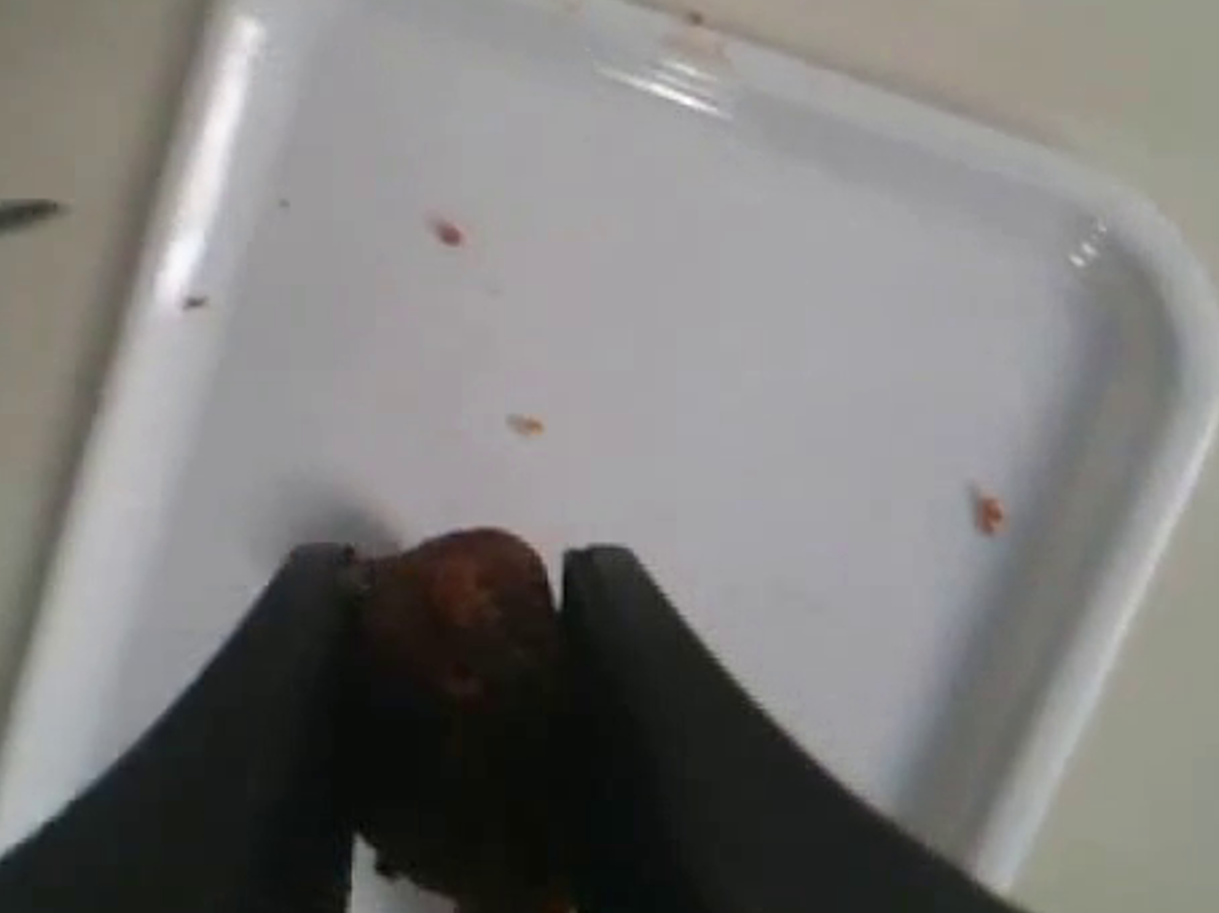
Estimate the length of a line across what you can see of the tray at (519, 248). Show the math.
Real size ≈ 20.4 cm
Edge pixels: (114, 370), (1113, 655)
Size in the image = √((1113 - 114)² + (655 - 370)²) = 1039 px
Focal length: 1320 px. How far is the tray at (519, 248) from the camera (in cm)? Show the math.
Distance = focal length × real size / size in the image = 1320 × 20.4 / 1039 = 25.9 cm
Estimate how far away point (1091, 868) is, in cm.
20.8
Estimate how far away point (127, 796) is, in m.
0.077
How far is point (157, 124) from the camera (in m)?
0.298
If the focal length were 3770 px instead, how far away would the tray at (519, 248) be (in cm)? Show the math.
Distance = focal length × real size / size in the image = 3770 × 20.4 / 1039 = 74.0 cm
